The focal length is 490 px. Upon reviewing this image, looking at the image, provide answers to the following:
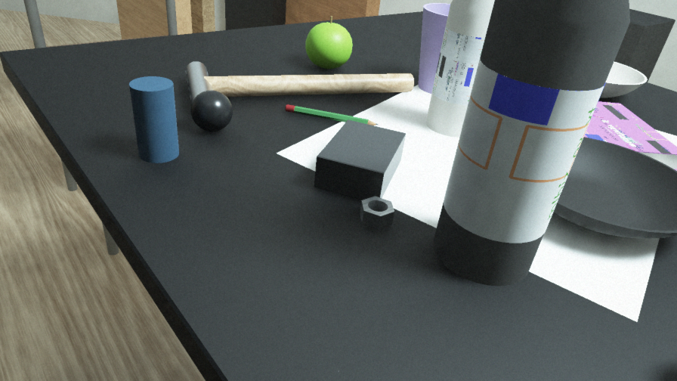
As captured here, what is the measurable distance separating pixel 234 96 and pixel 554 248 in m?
0.396

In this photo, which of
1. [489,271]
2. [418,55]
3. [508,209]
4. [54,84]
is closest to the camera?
[508,209]

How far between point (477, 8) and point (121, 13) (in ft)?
6.744

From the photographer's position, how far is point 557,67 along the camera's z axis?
270 mm

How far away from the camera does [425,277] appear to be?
357mm

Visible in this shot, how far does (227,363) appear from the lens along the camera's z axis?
10.94 inches

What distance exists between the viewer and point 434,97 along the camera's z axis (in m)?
0.564

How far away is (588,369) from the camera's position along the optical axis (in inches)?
11.81

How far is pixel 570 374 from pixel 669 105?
623mm

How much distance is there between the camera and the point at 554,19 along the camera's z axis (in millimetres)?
259

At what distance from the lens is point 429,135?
1.850ft

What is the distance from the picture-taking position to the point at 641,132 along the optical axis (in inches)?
22.92

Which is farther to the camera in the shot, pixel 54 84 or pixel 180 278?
pixel 54 84

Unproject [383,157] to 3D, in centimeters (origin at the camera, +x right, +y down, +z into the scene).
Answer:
(4.0, -2.9, 43.7)

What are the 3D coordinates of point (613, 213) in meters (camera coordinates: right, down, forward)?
(0.254, 0.021, 0.450)

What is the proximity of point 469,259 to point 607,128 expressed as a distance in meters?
0.349

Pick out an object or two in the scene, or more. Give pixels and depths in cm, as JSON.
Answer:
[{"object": "box", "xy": [360, 160], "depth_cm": 42.8}, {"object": "ball", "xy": [211, 110], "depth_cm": 49.2}, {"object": "cylinder", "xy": [155, 119], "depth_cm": 43.2}, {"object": "pencil", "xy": [326, 115], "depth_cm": 57.0}]

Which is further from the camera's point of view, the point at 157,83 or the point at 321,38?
the point at 321,38
